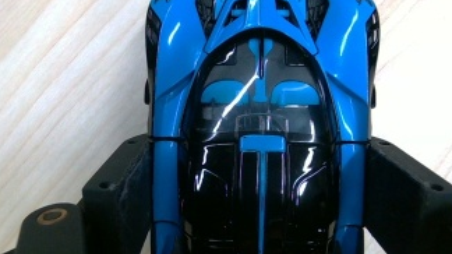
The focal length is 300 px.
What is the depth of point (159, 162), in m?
0.078
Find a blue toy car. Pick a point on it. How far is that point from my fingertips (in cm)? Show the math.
Where the fingertips would meet: at (253, 152), depth ≈ 11.4 cm
Blue toy car: at (262, 31), depth ≈ 7.6 cm
Forward = object depth - fingertip depth = 7.6 - 11.4 = -3.8 cm
Right of the fingertips ≈ -0.1 cm
Down from the fingertips ≈ -3.3 cm
Straight-line distance = sqrt(forward^2 + right^2 + down^2) = sqrt((-3.8)^2 + (-0.1)^2 + (-3.3)^2) = 5.0 cm
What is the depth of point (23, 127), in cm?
12.4
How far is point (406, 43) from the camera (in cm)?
11.6
